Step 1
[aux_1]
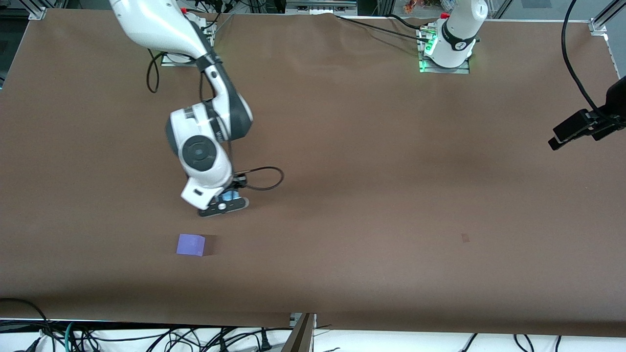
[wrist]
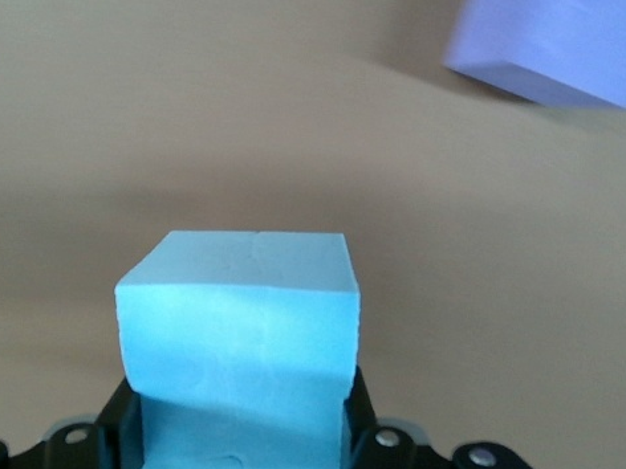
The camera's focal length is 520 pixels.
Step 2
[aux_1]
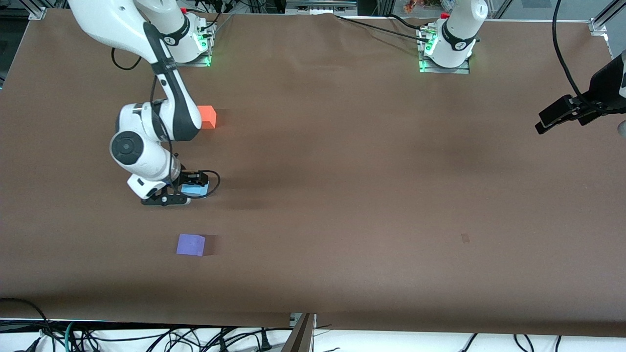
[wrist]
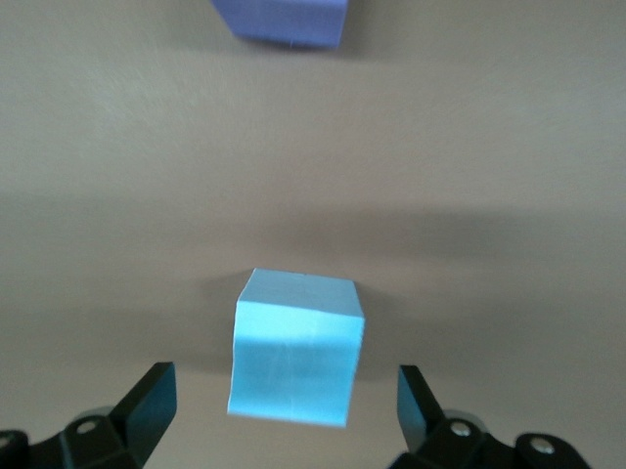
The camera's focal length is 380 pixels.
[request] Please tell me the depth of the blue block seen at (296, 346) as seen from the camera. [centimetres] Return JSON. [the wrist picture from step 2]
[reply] {"estimate_cm": 17.5}
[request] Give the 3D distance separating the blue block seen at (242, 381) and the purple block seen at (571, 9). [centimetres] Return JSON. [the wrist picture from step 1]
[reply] {"estimate_cm": 18.7}
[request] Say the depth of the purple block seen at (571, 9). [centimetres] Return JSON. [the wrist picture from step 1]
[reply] {"estimate_cm": 20.1}
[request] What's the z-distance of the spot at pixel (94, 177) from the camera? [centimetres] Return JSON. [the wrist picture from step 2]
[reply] {"estimate_cm": 22.4}
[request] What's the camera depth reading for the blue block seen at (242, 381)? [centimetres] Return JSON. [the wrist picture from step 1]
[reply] {"estimate_cm": 13.6}
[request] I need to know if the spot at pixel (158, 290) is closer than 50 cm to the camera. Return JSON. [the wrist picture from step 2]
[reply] {"estimate": true}
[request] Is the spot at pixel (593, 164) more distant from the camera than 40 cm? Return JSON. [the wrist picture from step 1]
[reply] {"estimate": false}
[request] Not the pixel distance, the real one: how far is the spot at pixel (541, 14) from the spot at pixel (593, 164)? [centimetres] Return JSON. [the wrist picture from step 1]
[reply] {"estimate_cm": 11.8}
